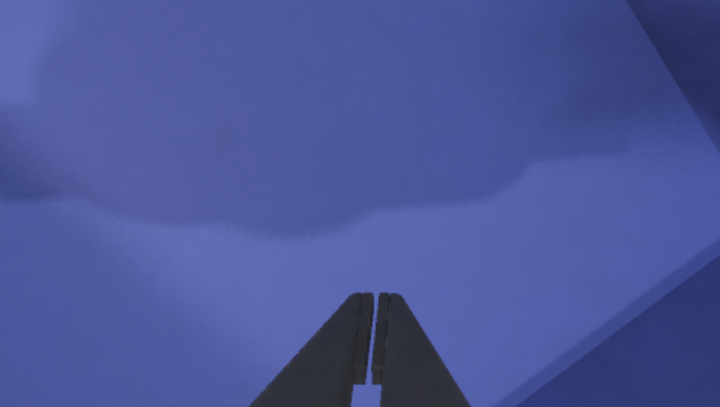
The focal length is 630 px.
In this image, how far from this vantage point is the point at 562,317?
171 mm

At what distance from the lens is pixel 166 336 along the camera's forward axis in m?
0.167

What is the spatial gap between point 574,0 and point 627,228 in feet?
0.205

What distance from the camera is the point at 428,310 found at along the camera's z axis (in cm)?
16.8

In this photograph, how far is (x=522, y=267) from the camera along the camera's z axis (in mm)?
165

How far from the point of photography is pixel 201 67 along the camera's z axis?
5.67 inches

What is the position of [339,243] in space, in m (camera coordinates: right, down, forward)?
(-0.005, 0.010, 0.160)

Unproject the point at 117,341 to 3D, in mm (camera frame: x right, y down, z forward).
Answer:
(-60, 34, 166)

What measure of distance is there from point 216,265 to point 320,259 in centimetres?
2.5

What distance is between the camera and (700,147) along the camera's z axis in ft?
0.512

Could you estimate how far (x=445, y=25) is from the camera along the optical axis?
14.3 centimetres

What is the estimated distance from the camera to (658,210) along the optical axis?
16.2 cm

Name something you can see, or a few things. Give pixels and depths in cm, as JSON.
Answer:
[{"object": "bin", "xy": [321, 122], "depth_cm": 14.9}]
